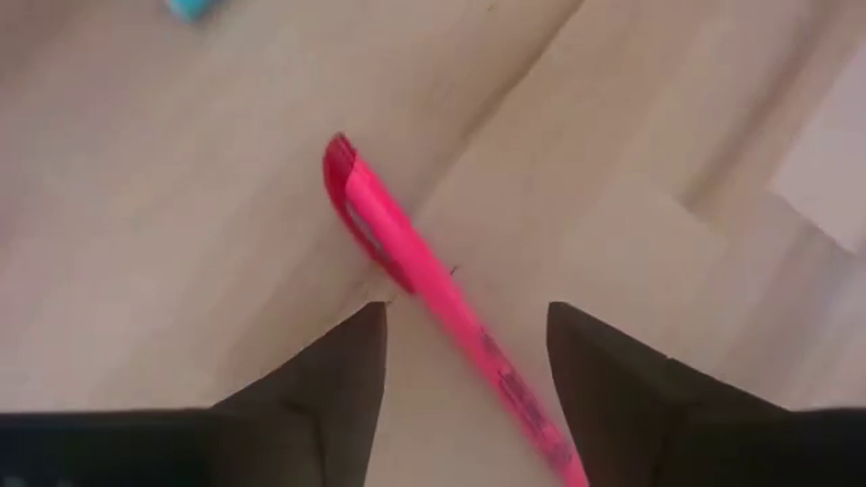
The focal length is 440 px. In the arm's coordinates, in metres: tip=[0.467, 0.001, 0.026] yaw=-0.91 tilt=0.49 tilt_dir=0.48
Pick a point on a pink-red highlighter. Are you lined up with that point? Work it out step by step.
Pink-red highlighter: at (405, 257)
Where the gripper would land: (456, 316)
Error right in the picture ≈ -0.016 m
Error up in the picture ≈ 0.017 m
Picture right, in the arm's axes = (cos(yaw), sin(yaw)) = (cos(-0.91), sin(-0.91)) = (0.614, -0.790)
Picture up, in the arm's axes = (-sin(yaw), cos(yaw)) = (0.790, 0.614)
Move = error right · picture right + error up · picture up = -0.016 · (0.614, -0.790) + 0.017 · (0.790, 0.614) = (0.004, 0.023) m
Target = tip + move = (0.467, 0.001) + (0.004, 0.023) = (0.471, 0.024) m
Length of the move = √(0.004² + 0.023²) = 0.023 m
Lined up (within 0.02 m)? 0.023 ≥ 0.02, so no
